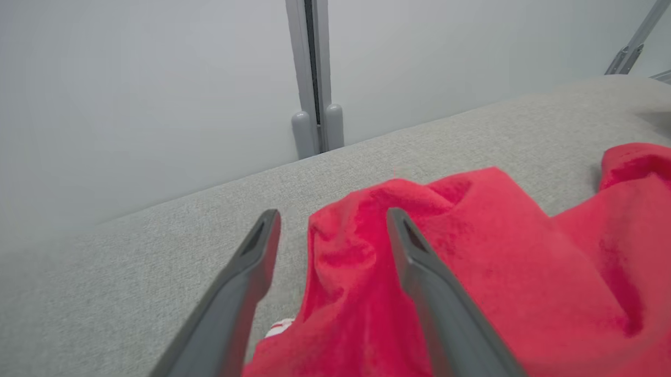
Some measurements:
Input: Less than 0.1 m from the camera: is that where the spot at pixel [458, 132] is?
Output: No
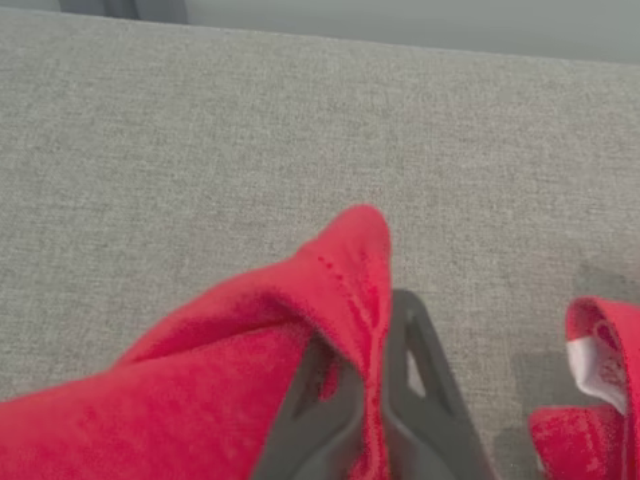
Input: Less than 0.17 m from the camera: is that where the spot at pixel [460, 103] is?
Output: No
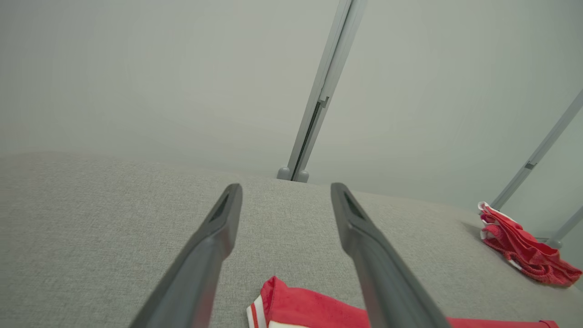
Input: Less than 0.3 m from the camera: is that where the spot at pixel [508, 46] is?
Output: No
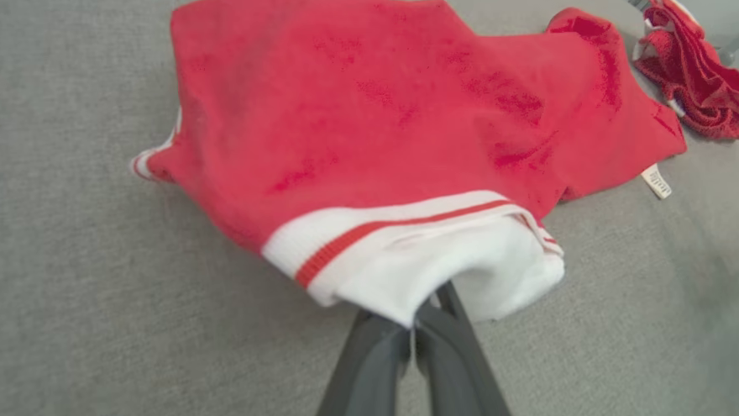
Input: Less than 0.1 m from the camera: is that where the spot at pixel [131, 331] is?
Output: No
